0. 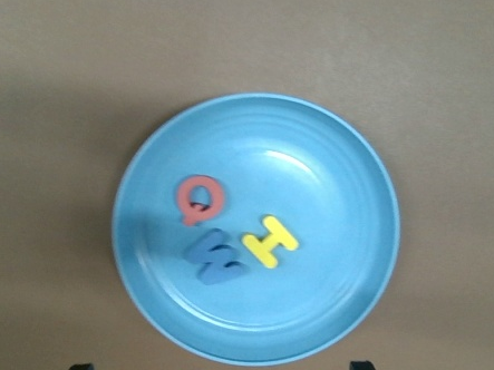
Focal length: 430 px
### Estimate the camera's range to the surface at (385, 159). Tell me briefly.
31.4 centimetres.

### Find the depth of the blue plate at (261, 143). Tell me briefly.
30.3 centimetres or so.

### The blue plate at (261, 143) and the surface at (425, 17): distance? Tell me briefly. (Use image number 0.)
They're about 14.0 centimetres apart.

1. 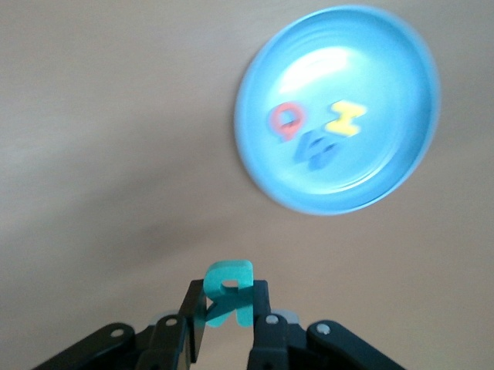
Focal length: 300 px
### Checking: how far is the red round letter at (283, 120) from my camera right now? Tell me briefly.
30.2 centimetres, roughly.

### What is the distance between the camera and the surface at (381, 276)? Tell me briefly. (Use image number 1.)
It's 38.0 centimetres away.

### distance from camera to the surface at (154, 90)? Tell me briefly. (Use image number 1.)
Approximately 29.0 centimetres.

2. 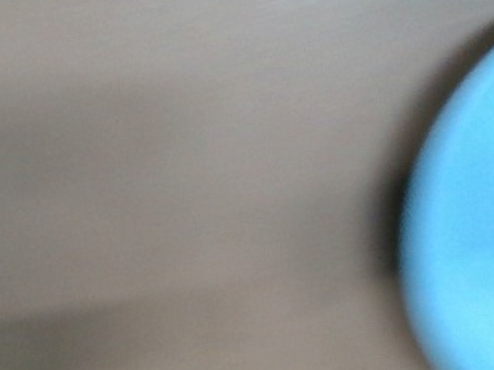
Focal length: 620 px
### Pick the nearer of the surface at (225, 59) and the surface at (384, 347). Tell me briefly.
The surface at (225, 59), by the look of it.

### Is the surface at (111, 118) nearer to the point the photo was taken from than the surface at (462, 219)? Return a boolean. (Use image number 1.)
True

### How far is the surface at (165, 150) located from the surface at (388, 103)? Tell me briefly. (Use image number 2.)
Estimated: 9.3 centimetres.

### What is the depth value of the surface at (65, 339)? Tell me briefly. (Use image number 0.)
It's about 33.5 centimetres away.

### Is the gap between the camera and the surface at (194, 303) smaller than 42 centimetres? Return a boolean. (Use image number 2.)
True

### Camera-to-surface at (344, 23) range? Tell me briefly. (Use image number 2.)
24.7 centimetres from the camera.

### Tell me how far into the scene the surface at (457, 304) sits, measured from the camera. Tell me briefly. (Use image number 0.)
It's roughly 33.6 centimetres from the lens.

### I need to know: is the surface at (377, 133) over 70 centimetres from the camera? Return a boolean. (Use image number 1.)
False

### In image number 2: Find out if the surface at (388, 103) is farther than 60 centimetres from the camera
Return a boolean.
False

